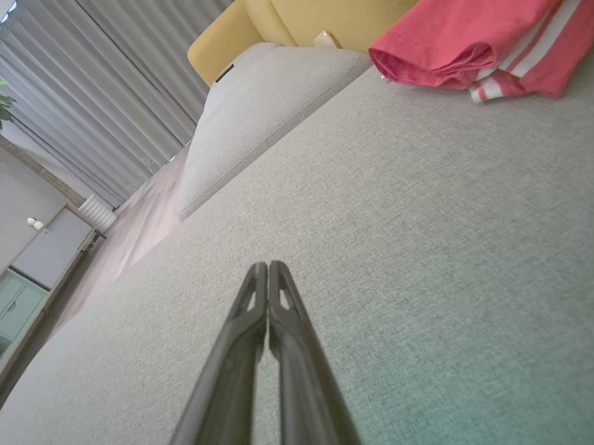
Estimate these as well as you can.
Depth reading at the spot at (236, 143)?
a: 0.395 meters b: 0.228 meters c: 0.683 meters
c
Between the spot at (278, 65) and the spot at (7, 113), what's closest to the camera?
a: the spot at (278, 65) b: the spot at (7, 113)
a
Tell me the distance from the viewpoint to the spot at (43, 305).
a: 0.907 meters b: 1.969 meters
b
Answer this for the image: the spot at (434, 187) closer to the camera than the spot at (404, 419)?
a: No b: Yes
a
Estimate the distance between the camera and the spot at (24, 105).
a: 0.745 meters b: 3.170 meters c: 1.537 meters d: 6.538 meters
b
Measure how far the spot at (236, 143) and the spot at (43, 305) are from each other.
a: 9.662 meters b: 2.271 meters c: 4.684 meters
b
